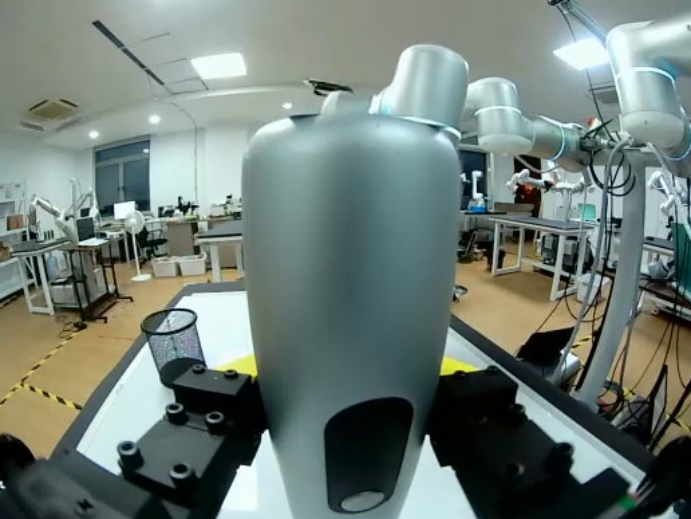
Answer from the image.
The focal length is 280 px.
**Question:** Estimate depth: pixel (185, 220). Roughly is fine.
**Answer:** 369 centimetres

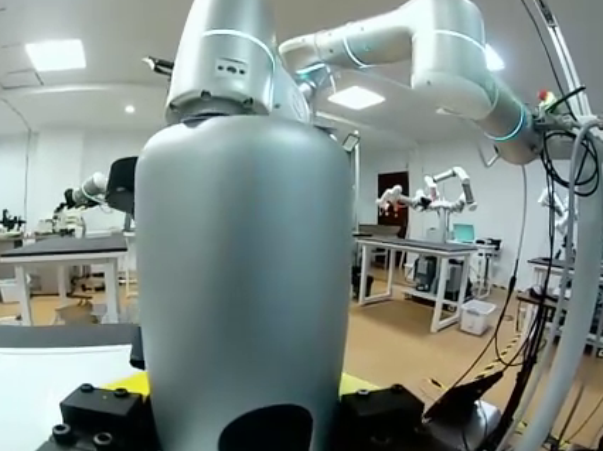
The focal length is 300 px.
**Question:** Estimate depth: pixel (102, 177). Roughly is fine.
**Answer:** 129 centimetres

